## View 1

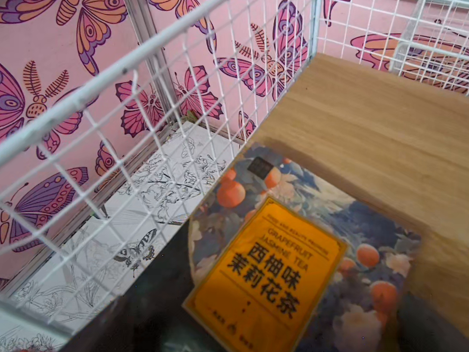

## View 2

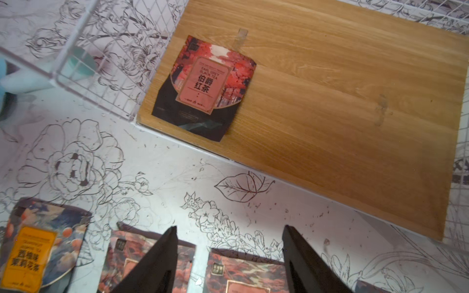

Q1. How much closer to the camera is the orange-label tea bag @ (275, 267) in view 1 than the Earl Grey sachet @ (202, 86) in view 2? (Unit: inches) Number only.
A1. 2.2

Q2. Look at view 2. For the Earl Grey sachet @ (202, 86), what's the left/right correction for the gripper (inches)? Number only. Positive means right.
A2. -1.1

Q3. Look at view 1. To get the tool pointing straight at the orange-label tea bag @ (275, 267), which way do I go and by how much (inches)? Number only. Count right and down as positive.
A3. [+0.1, -0.2]

